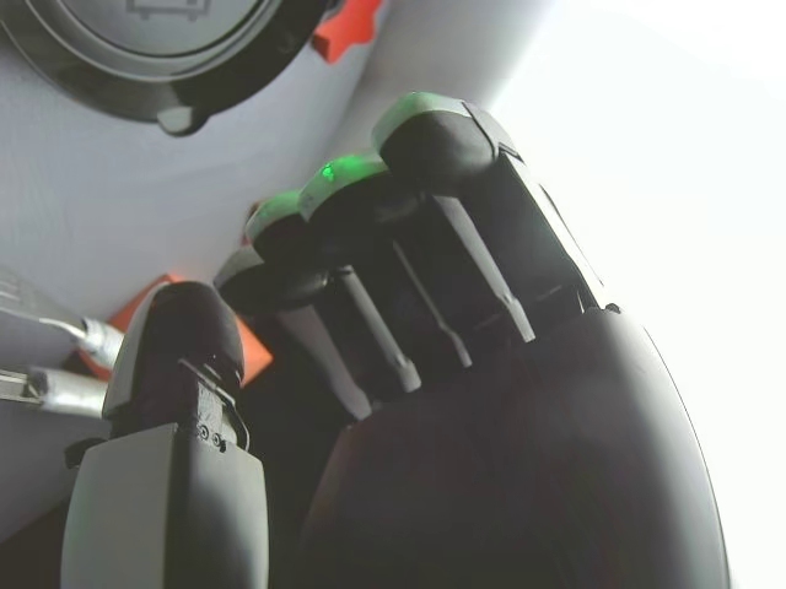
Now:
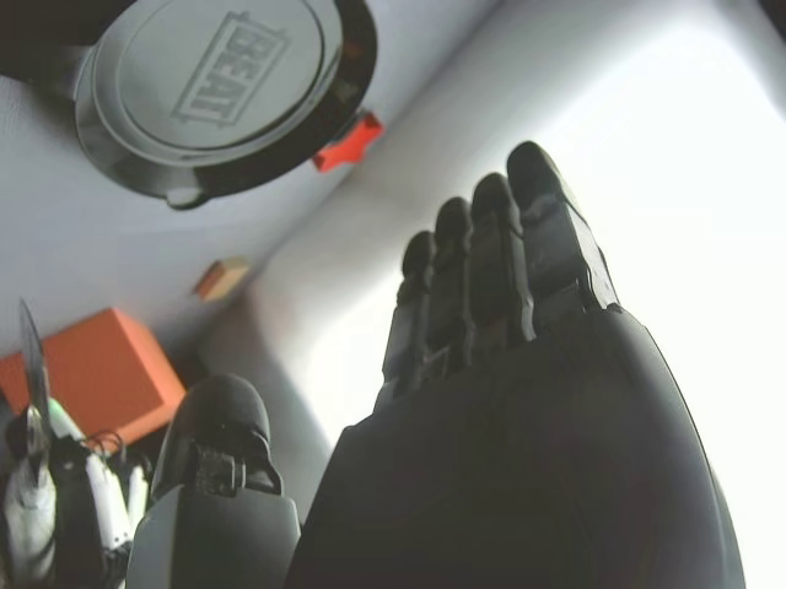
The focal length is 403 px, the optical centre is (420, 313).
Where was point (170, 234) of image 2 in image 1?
[193, 178]
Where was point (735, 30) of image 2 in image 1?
out of view
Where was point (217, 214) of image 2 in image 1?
[234, 139]
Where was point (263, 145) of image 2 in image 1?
[250, 36]
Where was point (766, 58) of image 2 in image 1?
out of view
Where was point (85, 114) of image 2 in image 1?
[18, 20]
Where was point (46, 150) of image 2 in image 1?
[10, 88]
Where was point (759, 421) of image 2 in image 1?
out of view
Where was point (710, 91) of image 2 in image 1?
out of view
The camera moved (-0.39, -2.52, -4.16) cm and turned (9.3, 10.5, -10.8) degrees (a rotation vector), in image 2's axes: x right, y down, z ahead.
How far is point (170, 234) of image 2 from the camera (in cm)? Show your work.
Match in image 1: (193, 178)
Lens distortion: small
Corrected for the turn = (193, 178) rotated by (-9.3, -10.5, 10.8) degrees = (126, 186)
Parallax in y = 186 − 234 = -48 px
Pixels from centre = 186 − 313 = -127 px
Depth = (focal length × move down − pixels from centre × move ahead) ÷ parallax = (403 × (-2.52) − (-127) × (-4.16)) ÷ (-48) = (-1015.56 − 528.32) ÷ (-48) = -1543.88 ÷ (-48) = 32.2 cm
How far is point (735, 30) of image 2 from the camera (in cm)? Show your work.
Match in image 1: out of view, so can't triangulate
Estimated depth ≈ 27.0 cm
